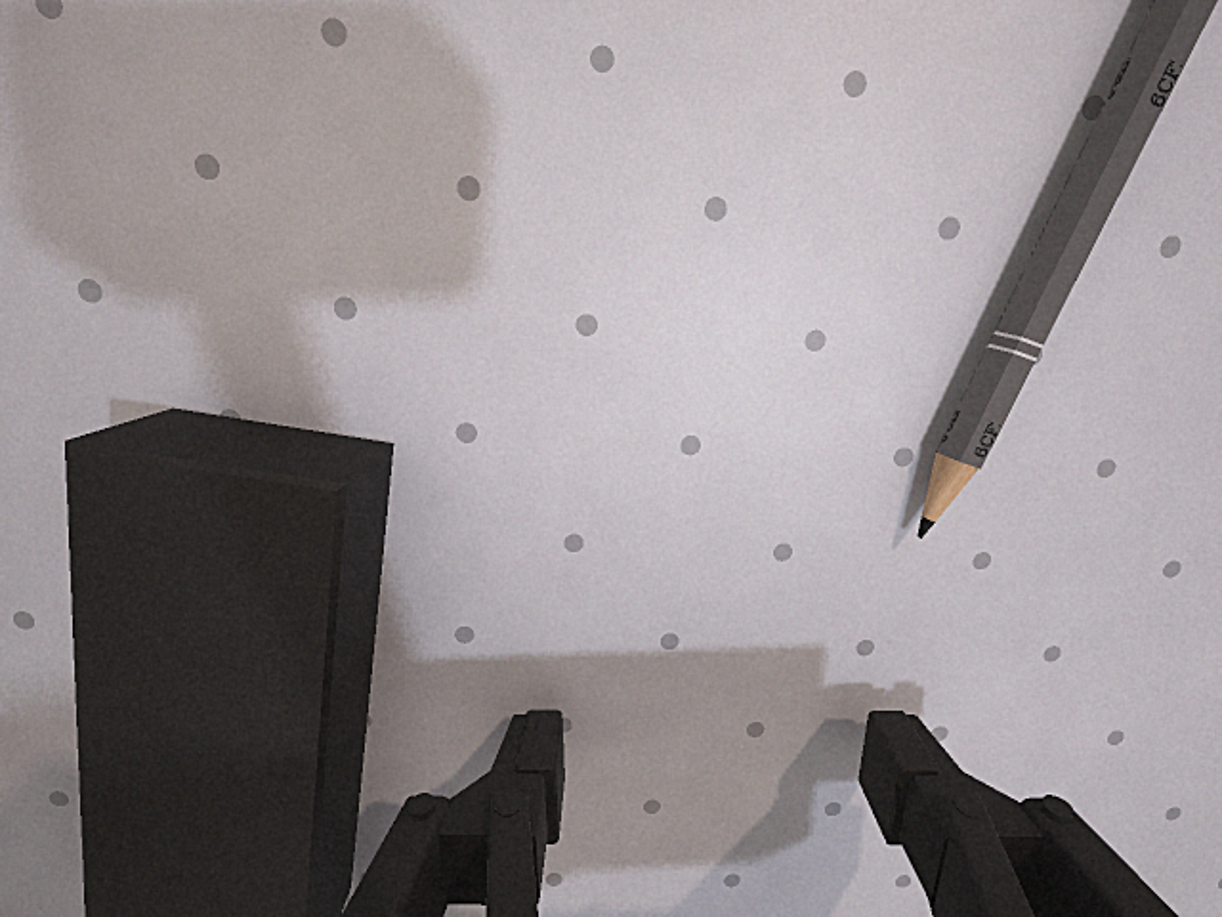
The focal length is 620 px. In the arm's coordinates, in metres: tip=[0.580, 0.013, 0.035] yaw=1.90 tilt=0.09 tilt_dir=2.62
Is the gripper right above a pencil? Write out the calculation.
Pencil: at (1066, 243)
Where the gripper would land: (706, 725)
Offset right in the picture ≈ 0.058 m
Offset up in the picture ≈ 0.103 m
Picture right, in the arm's axes = (cos(yaw), sin(yaw)) = (cos(1.90), sin(1.90)) = (-0.323, 0.946)
Picture up, in the arm's axes = (-sin(yaw), cos(yaw)) = (-0.946, -0.323)
Move = offset right × picture right + offset up × picture up = 0.058 × (-0.323, 0.946) + 0.103 × (-0.946, -0.323) = (-0.116, 0.022) m
Goal = tip + move = (0.580, 0.013) + (-0.116, 0.022) = (0.464, 0.035) m
Distance to move = √((-0.116)² + 0.022²) = 0.118 m
Lined up (within 0.02 m)? 0.118 ≥ 0.02, so no
